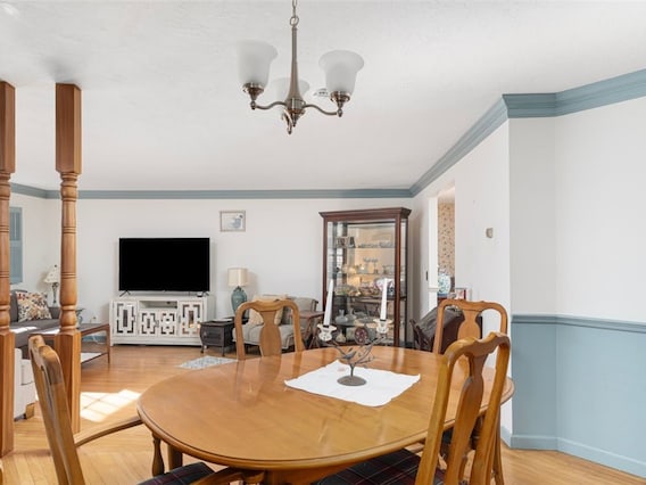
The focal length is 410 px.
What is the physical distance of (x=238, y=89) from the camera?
2.50 metres

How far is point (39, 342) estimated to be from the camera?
1.19 metres

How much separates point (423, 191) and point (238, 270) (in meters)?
2.73

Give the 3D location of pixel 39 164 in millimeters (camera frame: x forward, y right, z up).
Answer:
(4413, -3112, 854)

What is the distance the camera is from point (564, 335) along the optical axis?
264cm

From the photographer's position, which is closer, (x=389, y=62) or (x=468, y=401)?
(x=468, y=401)

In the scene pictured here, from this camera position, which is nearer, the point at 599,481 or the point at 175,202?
the point at 599,481

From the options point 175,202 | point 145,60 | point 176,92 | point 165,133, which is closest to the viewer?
point 145,60

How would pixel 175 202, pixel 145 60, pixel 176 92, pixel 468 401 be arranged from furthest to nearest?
1. pixel 175 202
2. pixel 176 92
3. pixel 145 60
4. pixel 468 401

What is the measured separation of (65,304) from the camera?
2.50m

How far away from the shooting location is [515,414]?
8.74ft

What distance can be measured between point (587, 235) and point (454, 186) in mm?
1739

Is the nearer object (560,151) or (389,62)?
(389,62)

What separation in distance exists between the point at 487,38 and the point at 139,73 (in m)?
1.80

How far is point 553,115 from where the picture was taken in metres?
2.68

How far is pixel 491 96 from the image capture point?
2.63 meters

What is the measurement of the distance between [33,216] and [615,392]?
23.0 ft

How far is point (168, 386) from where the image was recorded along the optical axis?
5.42 ft

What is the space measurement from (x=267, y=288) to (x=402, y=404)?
15.4 feet

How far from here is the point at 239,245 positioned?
6.11 metres

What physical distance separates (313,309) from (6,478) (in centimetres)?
374

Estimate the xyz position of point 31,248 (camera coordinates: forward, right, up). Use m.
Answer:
(5.86, -4.25, -0.09)

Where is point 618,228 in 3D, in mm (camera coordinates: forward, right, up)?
(2456, 1715, 82)
